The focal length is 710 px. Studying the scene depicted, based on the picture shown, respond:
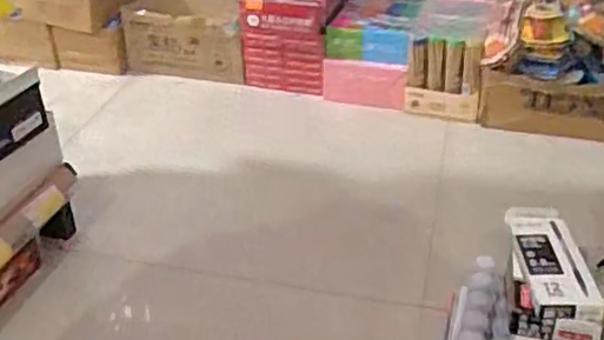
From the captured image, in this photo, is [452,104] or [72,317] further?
[452,104]

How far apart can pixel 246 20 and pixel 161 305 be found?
722 mm

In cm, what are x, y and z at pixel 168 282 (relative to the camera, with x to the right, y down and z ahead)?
(-22.1, 18.7, 117.6)

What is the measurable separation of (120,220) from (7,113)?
0.348 m

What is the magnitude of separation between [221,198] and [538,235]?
0.679 metres

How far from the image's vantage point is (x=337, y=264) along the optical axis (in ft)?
3.851

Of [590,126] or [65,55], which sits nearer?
[590,126]

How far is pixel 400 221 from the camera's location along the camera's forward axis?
124.5cm

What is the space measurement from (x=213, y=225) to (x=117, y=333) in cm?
26.2

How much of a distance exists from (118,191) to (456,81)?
2.431ft

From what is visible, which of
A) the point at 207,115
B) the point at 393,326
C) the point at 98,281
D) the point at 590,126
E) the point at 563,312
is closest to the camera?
the point at 563,312

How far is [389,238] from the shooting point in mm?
1216

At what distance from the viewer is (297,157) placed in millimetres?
1454

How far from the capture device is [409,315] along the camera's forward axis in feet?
3.562

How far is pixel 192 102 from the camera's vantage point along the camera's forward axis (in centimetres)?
170.3

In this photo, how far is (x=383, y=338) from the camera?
3.477 feet

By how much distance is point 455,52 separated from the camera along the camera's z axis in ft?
4.891

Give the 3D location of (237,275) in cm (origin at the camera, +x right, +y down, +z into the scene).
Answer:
(-10.7, 17.3, 116.6)

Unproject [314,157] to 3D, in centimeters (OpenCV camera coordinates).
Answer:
(2.6, -2.7, 145.2)

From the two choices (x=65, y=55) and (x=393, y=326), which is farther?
(x=65, y=55)

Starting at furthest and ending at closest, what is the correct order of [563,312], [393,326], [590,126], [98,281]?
[590,126], [98,281], [393,326], [563,312]

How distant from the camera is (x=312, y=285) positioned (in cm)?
115.1

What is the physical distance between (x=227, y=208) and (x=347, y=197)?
0.749 ft
